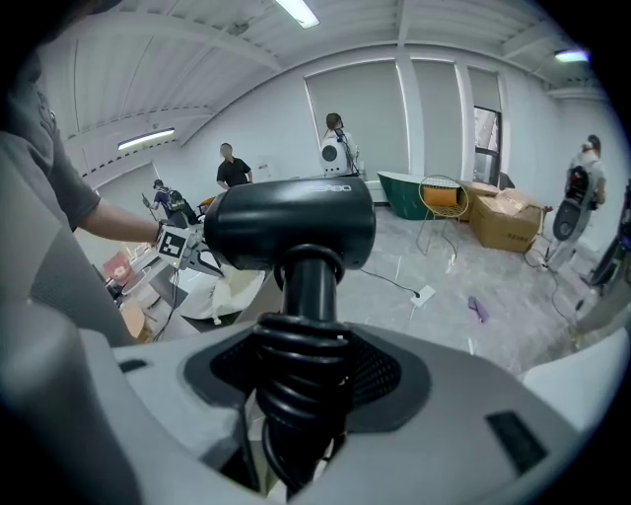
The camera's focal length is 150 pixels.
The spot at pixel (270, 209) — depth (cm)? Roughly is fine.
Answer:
10 cm
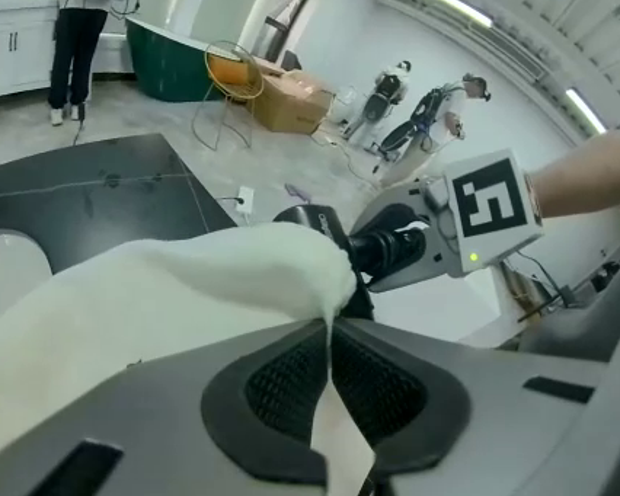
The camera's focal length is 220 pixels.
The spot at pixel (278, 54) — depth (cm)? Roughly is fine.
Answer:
272 cm
